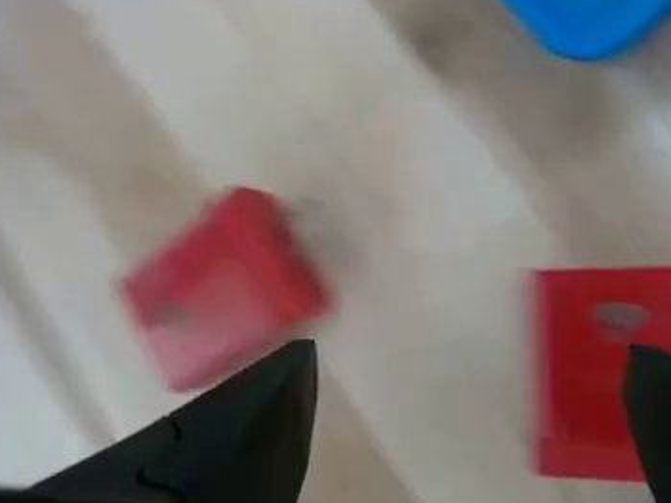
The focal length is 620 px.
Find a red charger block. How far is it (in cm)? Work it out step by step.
Pixel: (225, 290)
Opposite edges: (144, 334), (295, 241)
Apparent span = √((295 - 144)² + (334 - 241)²) = 177 px
Actual span ≈ 5.8 cm
Depth = focal length · actual span / apparent span = 620 · 5.8 / 177 = 20.3 cm
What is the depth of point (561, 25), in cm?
13.0
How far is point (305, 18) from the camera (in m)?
0.215
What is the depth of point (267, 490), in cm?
8.1
